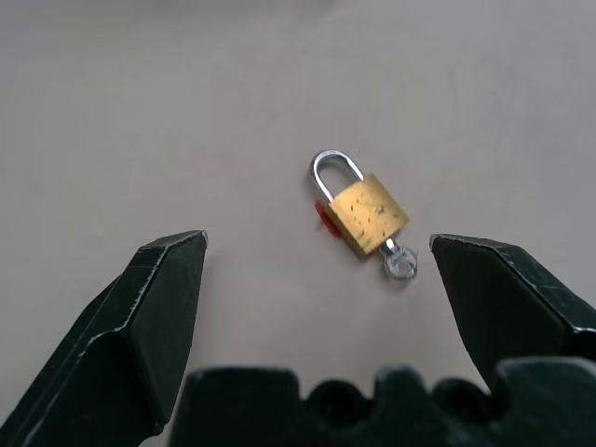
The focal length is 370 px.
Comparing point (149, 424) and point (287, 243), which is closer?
point (149, 424)

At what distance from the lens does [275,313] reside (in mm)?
116

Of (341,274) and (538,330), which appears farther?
(341,274)

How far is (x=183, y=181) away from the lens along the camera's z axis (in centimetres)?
12.7

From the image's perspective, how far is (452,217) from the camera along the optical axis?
0.464 feet

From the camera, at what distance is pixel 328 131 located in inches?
5.77

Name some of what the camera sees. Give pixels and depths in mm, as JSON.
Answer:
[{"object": "tiny metallic key", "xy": [400, 262], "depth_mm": 131}]

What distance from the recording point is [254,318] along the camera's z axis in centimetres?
11.4

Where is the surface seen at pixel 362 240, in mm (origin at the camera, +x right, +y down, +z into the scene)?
(24, 6, 128)

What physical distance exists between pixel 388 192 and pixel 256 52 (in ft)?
0.262

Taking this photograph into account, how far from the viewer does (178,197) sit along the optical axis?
0.408 feet

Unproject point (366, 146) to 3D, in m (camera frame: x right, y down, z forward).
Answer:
(0.030, -0.030, 0.147)

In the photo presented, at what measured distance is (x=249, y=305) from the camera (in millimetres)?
115

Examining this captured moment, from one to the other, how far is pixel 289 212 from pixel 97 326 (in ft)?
0.266

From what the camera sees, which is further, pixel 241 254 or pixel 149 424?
pixel 241 254

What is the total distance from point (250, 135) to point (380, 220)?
57 millimetres

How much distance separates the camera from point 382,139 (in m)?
0.150

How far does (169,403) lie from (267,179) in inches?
3.30
